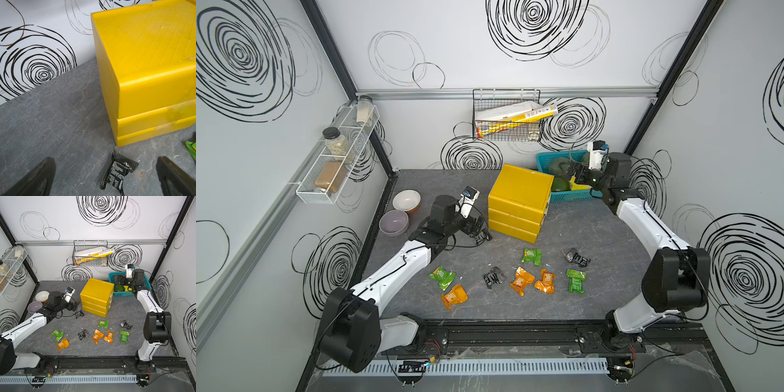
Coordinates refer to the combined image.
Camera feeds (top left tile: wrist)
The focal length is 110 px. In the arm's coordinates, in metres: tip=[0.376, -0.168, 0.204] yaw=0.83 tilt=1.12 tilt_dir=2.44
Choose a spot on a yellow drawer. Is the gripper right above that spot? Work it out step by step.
Yellow drawer: pixel (170, 55)
Going straight down, the gripper lands at: (111, 177)
Gap right in the picture: about 0.076 m
Gap up in the picture: about 0.094 m
Picture right, in the arm's axes = (cos(yaw), sin(yaw)) = (cos(0.83), sin(0.83)) = (0.675, 0.738)
Picture up, in the arm's axes = (-sin(yaw), cos(yaw)) = (-0.738, 0.675)
Move = gap right * picture right + gap up * picture up = 0.076 * (0.675, 0.738) + 0.094 * (-0.738, 0.675) = (-0.018, 0.120) m
Goal = tip + move = (0.376, -0.168) + (-0.018, 0.120) = (0.358, -0.048) m
Length of the move = sqrt((-0.018)^2 + 0.120^2) = 0.121 m
Lined up (within 0.02 m)? 0.121 >= 0.02, so no
